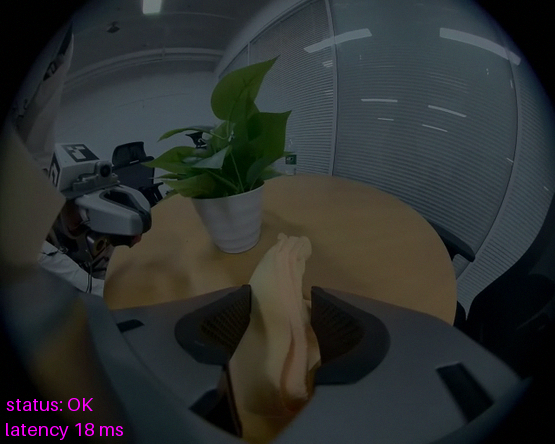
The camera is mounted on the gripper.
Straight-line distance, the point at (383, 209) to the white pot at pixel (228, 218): 42.3 centimetres.
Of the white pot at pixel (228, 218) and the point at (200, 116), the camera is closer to the white pot at pixel (228, 218).
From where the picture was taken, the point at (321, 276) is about 16.2 centimetres away.
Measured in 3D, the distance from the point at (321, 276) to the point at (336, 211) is 22.3 centimetres.
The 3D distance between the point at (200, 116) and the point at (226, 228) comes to 280.8 centimetres.
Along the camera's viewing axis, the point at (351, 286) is 14.6 centimetres out.
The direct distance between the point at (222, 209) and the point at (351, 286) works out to 18.8 centimetres.
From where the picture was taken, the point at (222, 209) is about 14.7 centimetres away.
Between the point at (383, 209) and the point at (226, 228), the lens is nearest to the point at (226, 228).
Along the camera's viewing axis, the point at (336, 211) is 33.5 centimetres out.
